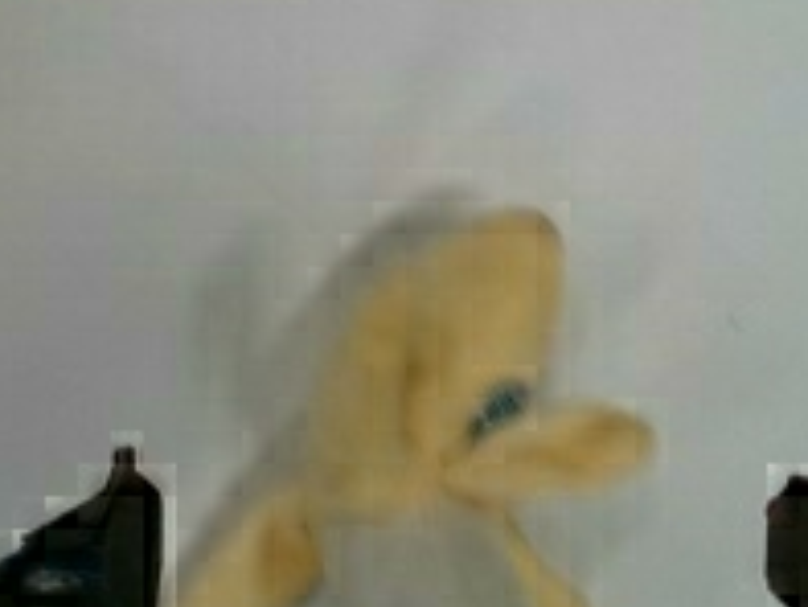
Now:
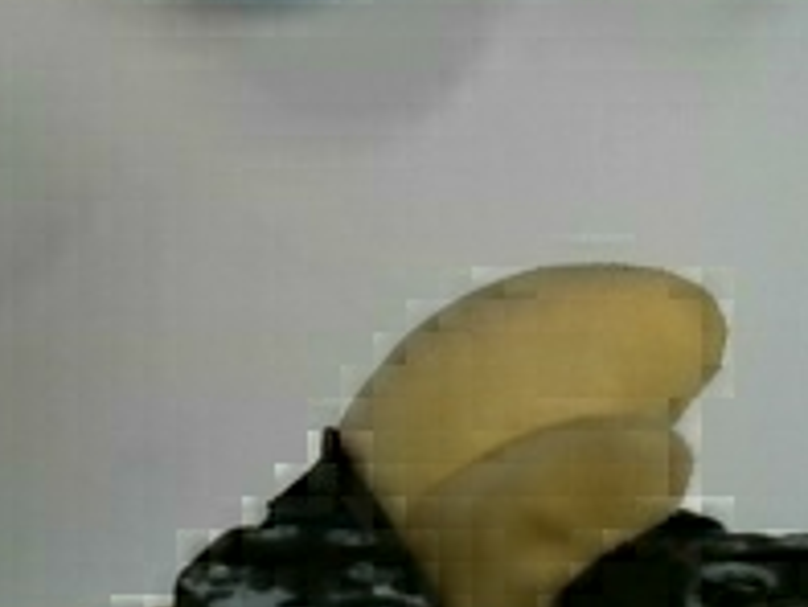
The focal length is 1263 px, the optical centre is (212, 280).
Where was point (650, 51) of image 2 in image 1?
out of view
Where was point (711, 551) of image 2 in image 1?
on the gripper
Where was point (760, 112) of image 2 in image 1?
out of view
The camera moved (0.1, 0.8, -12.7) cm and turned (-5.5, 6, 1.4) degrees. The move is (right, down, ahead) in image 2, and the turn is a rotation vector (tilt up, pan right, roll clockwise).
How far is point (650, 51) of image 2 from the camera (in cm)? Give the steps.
In image 1: out of view, so can't triangulate
Estimated depth ≈ 40.2 cm
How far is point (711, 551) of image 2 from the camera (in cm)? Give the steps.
In image 1: it moves with the camera, so can't triangulate
Estimated depth ≈ 13.5 cm
